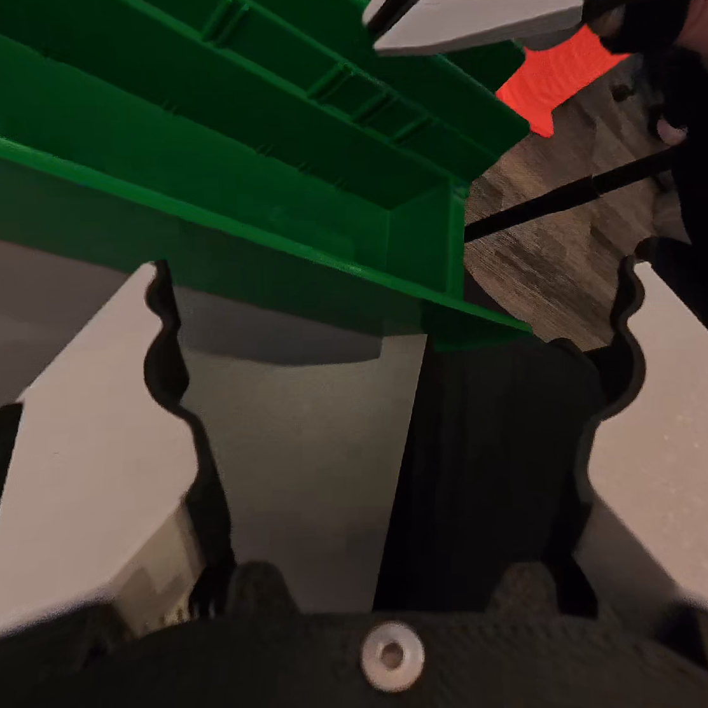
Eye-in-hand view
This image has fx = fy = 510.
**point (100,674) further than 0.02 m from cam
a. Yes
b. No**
a.

